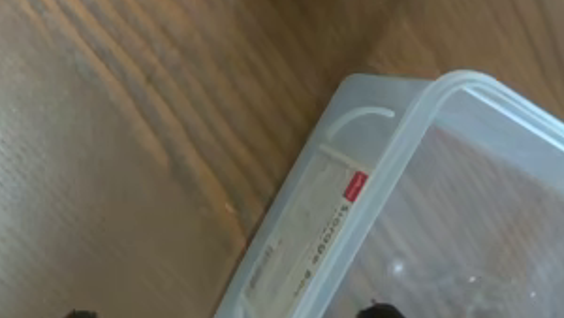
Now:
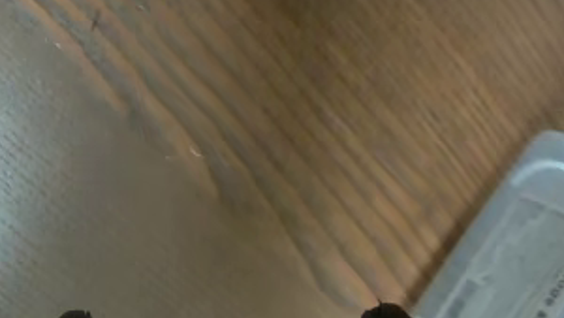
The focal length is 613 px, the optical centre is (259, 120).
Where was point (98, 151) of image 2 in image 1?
[138, 200]
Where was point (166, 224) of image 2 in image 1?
[194, 274]
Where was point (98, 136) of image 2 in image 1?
[140, 185]
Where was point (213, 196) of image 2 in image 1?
[241, 250]
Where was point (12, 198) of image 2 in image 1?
[51, 239]
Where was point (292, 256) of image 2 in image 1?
hidden
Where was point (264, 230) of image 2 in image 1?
hidden
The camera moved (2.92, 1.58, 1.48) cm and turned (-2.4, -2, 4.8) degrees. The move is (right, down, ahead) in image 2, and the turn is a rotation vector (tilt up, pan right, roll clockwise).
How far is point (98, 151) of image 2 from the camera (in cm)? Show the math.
Match in image 1: (138, 200)
Lens distortion: small
Without the rotation = (138, 200) rotated by (2.4, 2, -4.8) degrees = (167, 182)
Shift in x = 167 - 98 = 69 px
Pixels from centre = 167 - 259 = -92 px
Depth = (focal length * move right - pixels from centre * move ahead) / shift = (613 * 2.92 - (-92) * 1.48) / 69 = (1789.96 - (-136.16)) / 69 = 1926.12 / 69 = 27.9 cm
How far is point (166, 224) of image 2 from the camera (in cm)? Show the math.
Match in image 1: (194, 274)
Lens distortion: small
Without the rotation = (194, 274) rotated by (2.4, 2, -4.8) degrees = (228, 251)
Shift in x = 228 - 166 = 62 px
Pixels from centre = 228 - 259 = -31 px
Depth = (focal length * move right - pixels from centre * move ahead) / shift = (613 * 2.92 - (-31) * 1.48) / 62 = (1789.96 - (-45.88)) / 62 = 1835.84 / 62 = 29.6 cm
